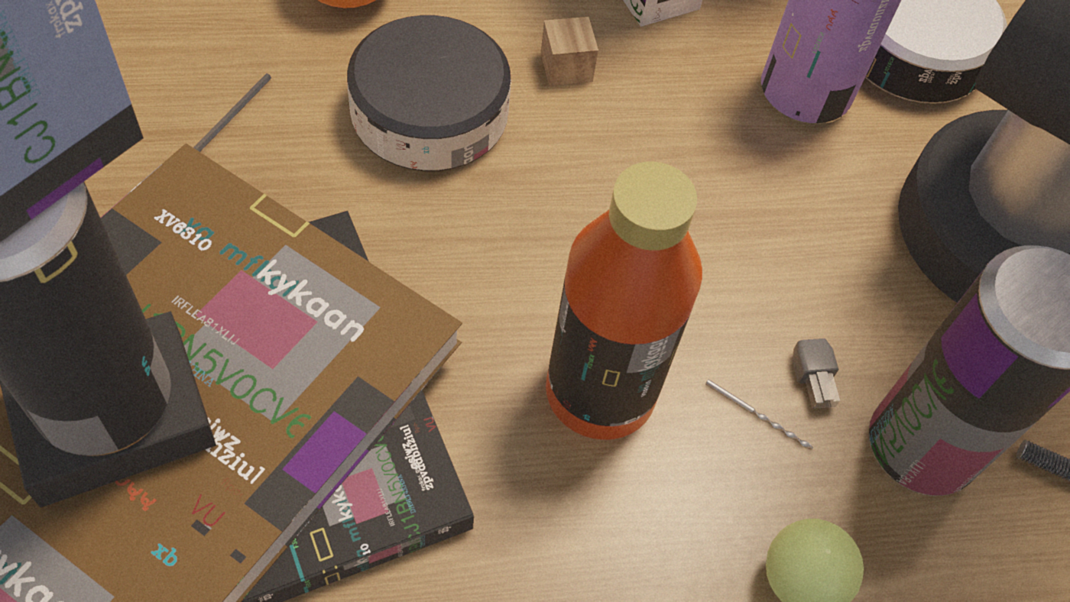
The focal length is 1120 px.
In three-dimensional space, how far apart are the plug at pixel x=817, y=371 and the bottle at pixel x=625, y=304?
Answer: 151 mm
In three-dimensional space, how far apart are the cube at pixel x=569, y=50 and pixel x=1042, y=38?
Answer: 241 mm
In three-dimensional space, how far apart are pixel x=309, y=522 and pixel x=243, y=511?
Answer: 31 mm
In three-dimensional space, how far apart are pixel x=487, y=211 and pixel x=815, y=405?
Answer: 190 mm
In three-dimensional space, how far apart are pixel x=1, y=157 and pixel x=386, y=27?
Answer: 313 mm
